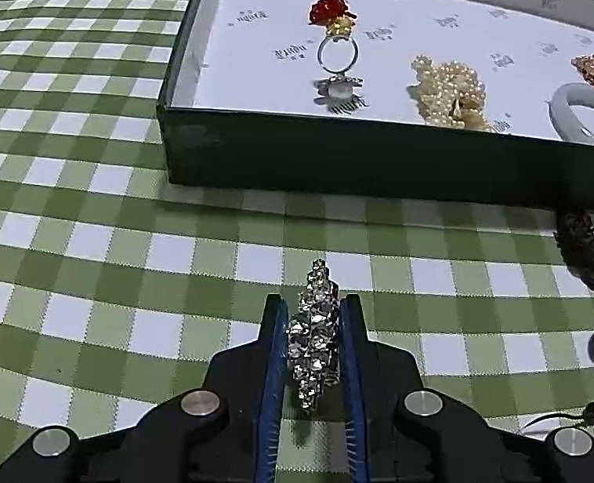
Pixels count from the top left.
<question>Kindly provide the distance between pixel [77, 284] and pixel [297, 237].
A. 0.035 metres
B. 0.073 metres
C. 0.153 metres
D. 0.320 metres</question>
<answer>B.</answer>
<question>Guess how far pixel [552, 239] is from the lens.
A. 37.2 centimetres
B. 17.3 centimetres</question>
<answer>B.</answer>
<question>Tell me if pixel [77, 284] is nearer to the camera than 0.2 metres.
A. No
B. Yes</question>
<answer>B.</answer>
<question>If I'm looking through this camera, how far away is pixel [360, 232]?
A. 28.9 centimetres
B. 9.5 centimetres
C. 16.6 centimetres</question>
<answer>C.</answer>
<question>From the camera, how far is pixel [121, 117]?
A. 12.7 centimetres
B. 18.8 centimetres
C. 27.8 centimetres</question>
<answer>B.</answer>
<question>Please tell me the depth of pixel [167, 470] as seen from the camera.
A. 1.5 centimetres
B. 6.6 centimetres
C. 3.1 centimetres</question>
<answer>B.</answer>
